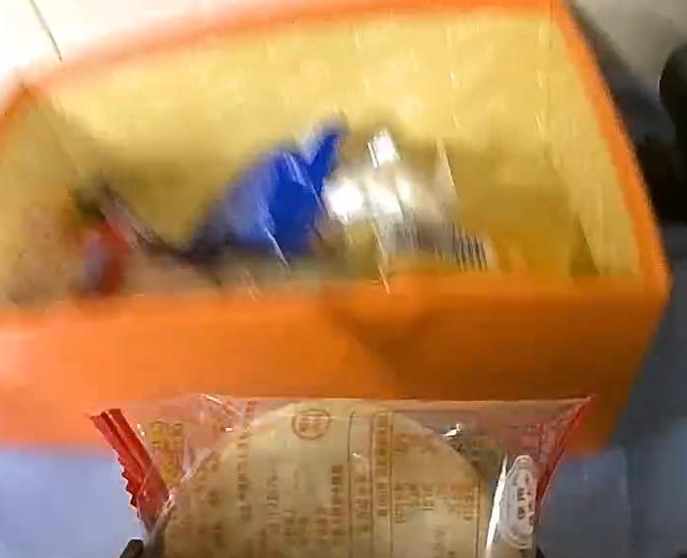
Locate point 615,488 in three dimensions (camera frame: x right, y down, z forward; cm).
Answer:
(9.6, 7.0, 18.7)

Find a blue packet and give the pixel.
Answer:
(279, 196)

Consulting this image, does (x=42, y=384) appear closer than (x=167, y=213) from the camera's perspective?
Yes

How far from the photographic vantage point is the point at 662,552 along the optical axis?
0.542 ft

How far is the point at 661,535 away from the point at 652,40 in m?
0.238

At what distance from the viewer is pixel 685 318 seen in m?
0.228

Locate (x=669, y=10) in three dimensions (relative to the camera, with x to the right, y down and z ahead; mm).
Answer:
(160, -143, 251)

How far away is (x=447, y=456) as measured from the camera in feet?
0.318

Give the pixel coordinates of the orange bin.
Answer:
[293, 333]

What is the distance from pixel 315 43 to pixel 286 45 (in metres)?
0.013

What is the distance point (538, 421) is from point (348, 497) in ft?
0.117

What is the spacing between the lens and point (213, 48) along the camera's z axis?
270 mm

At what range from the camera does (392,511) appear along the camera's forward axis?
3.71 inches

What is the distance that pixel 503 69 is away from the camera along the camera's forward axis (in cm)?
25.3

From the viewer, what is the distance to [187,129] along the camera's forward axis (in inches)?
11.70

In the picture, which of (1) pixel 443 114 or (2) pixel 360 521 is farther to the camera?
(1) pixel 443 114

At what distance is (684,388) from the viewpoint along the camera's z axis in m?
0.206

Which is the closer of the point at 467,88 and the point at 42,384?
the point at 42,384

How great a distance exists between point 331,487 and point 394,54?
21.2cm
